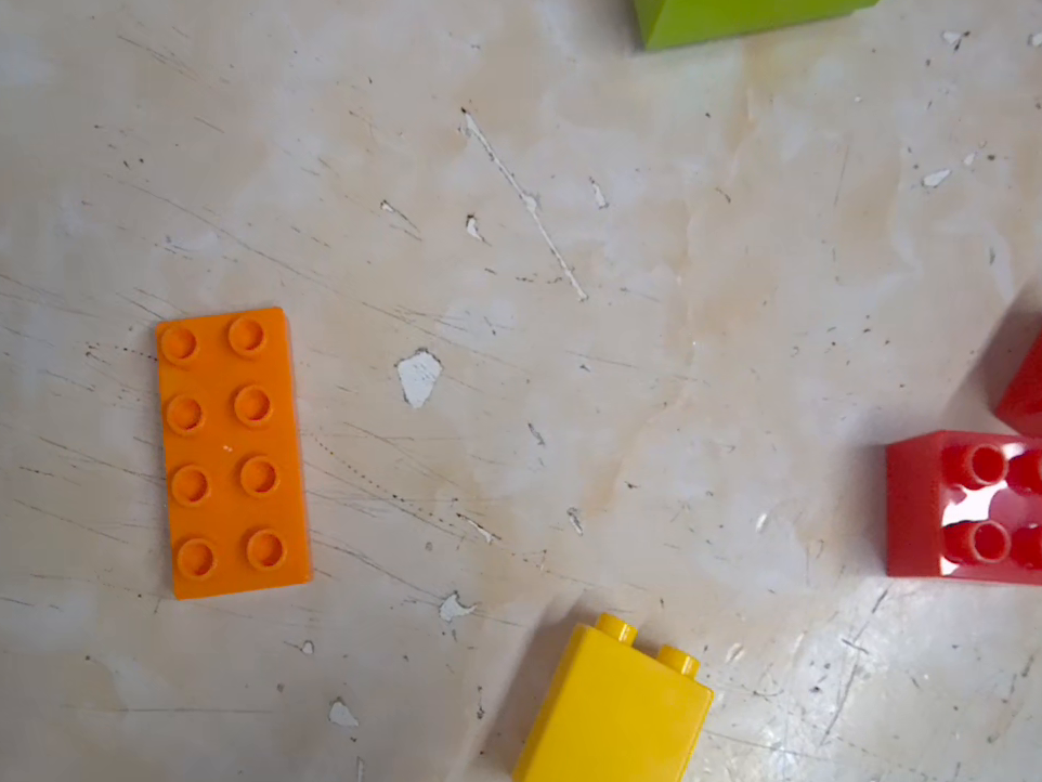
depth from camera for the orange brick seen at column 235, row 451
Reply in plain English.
Its depth is about 17.3 cm.

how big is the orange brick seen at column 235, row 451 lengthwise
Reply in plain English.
Roughly 6.3 cm at its longest.

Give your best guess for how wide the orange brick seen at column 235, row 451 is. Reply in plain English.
roughly 3.2 cm

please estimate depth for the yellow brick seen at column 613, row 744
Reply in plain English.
The yellow brick seen at column 613, row 744 sits about 16.1 cm away.

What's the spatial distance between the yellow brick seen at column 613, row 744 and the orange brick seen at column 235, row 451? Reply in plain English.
It comes to 10.7 cm.

